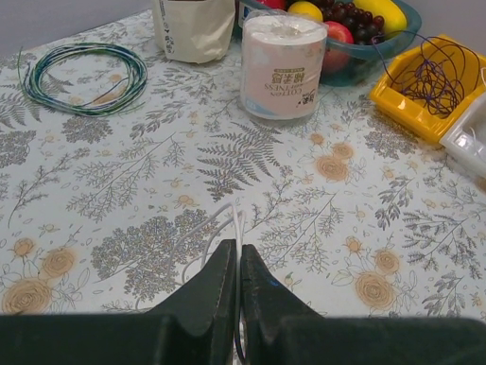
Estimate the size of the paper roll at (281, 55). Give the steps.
Physical span ≈ 13.8 cm
Opposite edges: (273, 118), (287, 15)
Span in pixels = sqrt((287 - 273)^2 + (118 - 15)^2) = 104 px
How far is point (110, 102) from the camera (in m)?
0.493
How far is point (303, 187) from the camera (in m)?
0.452
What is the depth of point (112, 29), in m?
0.629
